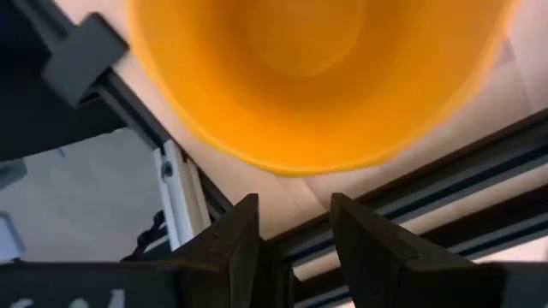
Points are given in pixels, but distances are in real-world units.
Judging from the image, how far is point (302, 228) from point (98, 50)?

6.7 inches.

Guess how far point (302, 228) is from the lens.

7.9 inches.

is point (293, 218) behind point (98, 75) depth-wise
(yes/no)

Yes.

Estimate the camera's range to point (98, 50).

6.0 inches.

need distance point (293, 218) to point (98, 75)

6.1 inches.

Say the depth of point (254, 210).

3.4 inches.

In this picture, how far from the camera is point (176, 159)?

6.9 inches.

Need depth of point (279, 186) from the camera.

7.5 inches.

